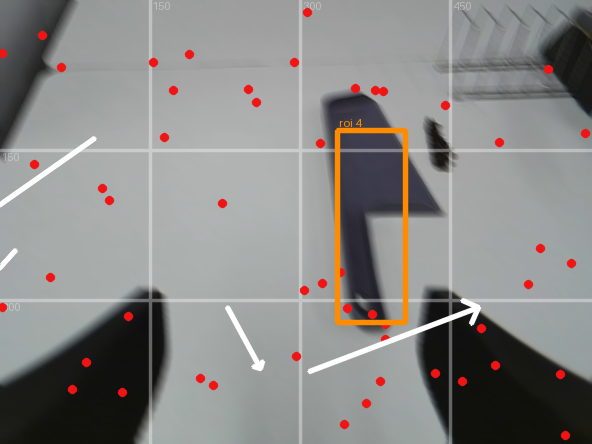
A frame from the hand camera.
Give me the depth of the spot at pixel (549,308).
The depth is 42.9 centimetres.
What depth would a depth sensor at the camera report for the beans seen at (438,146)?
58.2 centimetres.
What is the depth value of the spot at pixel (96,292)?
Close to 43.1 centimetres.
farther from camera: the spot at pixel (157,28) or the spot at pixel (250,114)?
I think the spot at pixel (157,28).
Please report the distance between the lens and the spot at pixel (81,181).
That's 52.9 centimetres.
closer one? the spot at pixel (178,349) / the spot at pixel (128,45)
Pretty sure it's the spot at pixel (178,349).
